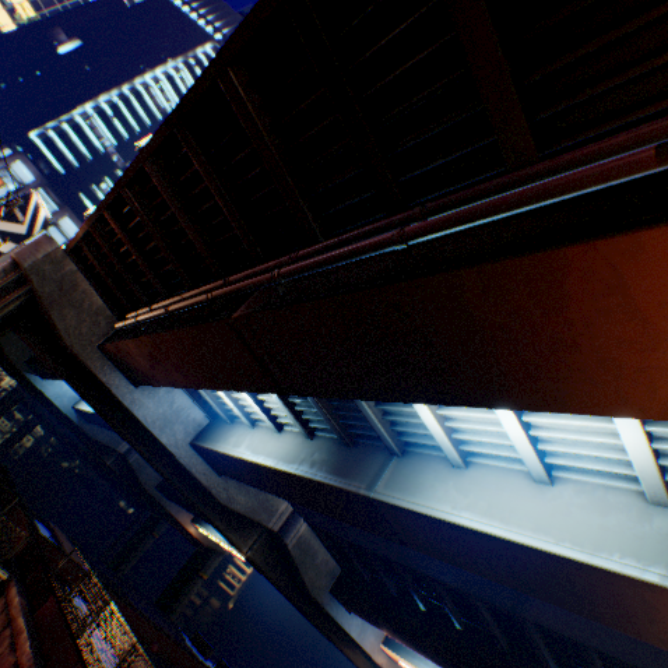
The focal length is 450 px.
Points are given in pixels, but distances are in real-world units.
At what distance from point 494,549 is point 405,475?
7.89ft

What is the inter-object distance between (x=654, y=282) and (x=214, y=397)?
51.2 feet

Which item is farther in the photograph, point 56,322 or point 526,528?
point 56,322

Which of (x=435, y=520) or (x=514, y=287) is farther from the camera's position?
(x=435, y=520)

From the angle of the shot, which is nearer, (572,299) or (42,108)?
(572,299)

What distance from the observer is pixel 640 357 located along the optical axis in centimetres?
429

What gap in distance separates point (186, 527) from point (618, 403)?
47032mm

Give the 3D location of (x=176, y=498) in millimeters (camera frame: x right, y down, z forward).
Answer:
(-14054, 14628, 38172)

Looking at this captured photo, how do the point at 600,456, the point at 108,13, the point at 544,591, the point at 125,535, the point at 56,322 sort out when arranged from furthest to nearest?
1. the point at 125,535
2. the point at 108,13
3. the point at 56,322
4. the point at 544,591
5. the point at 600,456

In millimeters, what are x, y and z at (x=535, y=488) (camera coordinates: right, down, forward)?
(3682, 2872, 8534)

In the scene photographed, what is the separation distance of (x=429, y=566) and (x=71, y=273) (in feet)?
56.8

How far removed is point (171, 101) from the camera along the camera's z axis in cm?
6088

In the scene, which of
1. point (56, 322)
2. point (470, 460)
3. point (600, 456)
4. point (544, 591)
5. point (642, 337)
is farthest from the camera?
point (56, 322)

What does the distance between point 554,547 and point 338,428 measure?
5.81 metres

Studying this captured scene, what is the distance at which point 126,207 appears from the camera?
11.9 m

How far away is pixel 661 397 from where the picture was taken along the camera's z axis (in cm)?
445

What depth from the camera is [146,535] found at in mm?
55763

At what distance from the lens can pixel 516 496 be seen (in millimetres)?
8594

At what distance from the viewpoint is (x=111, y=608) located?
12010mm

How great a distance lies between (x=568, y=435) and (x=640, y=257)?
4.82 meters

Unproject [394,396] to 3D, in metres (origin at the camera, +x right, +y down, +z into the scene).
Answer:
(0.91, 0.98, 7.02)

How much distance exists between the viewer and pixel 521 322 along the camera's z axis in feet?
15.6

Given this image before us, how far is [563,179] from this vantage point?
164 inches
